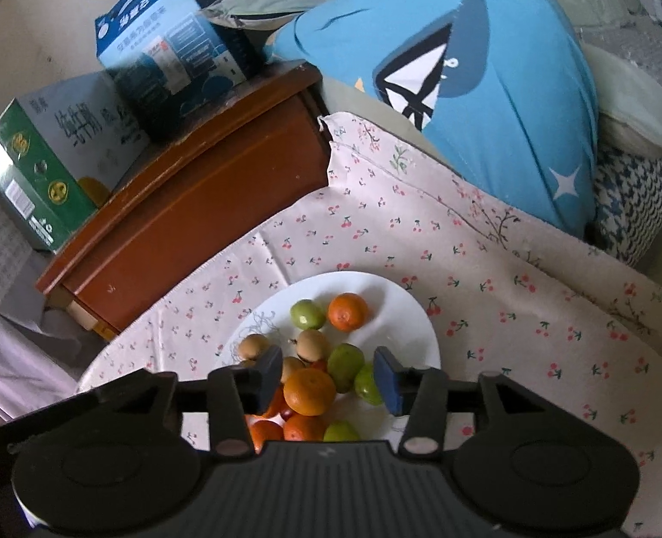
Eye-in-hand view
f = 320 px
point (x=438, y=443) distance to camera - 6 cm
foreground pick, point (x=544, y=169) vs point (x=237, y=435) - point (x=237, y=435)
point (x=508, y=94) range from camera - 12 cm
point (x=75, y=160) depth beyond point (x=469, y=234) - 5 cm
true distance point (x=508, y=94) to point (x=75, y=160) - 44 cm
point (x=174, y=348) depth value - 35 cm
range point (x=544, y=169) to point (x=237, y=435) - 18 cm
